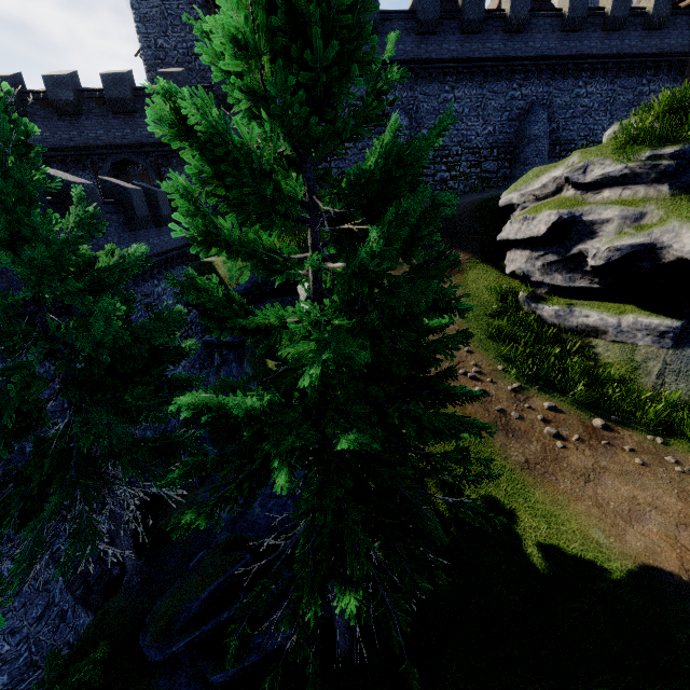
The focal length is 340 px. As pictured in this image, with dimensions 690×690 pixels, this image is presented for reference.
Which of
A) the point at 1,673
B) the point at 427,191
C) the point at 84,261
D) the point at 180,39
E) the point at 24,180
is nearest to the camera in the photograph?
the point at 427,191

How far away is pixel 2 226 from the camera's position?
224 inches

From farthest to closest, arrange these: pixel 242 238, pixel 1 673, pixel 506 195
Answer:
pixel 506 195 > pixel 1 673 > pixel 242 238

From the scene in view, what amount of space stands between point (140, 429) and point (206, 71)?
79.2 feet

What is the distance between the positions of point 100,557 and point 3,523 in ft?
24.3

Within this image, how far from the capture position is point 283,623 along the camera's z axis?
471 centimetres

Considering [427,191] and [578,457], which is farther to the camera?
[578,457]

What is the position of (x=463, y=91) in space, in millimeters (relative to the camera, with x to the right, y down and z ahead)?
(8357, -17973, 24422)

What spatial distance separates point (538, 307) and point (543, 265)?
1.57 m

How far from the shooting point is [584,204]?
36.5 ft

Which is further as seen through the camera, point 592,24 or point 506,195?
point 592,24

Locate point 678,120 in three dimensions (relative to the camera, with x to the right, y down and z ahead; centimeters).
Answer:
(1031, -695, 1066)

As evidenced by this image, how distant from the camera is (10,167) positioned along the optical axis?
17.6 feet

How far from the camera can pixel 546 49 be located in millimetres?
23609

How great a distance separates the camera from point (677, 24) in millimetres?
23922

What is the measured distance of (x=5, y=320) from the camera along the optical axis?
6.39 m

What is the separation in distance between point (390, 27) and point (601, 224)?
20865 mm

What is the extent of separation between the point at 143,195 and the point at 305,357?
1690 cm

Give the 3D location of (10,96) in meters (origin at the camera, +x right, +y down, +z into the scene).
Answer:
(-5.77, -4.28, 5.94)

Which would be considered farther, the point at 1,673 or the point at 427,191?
the point at 1,673

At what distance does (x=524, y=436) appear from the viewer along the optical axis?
30.9ft

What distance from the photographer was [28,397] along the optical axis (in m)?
6.88

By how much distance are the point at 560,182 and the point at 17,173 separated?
1467 centimetres
